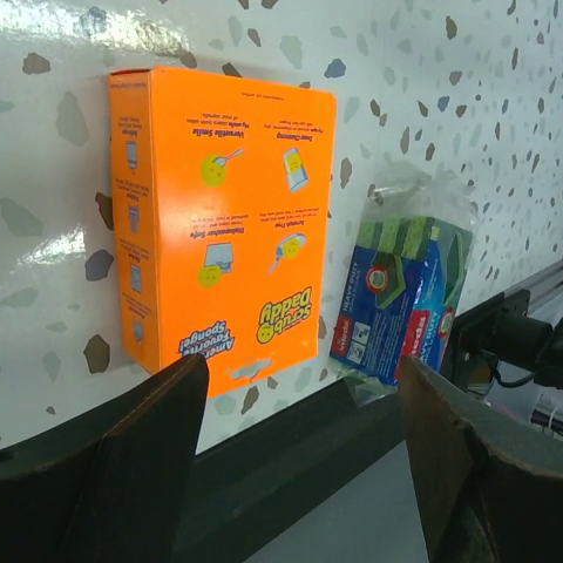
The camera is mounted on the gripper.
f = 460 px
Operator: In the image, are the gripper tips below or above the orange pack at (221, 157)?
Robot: In the image, the gripper tips are below the orange pack at (221, 157).
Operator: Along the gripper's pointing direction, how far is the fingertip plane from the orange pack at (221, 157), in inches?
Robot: Close to 3.6 in.
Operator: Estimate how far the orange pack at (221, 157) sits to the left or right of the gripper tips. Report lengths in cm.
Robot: Best guess: 3.7 cm left.
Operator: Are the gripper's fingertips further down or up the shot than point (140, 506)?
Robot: The gripper's fingertips are further up in the shot.
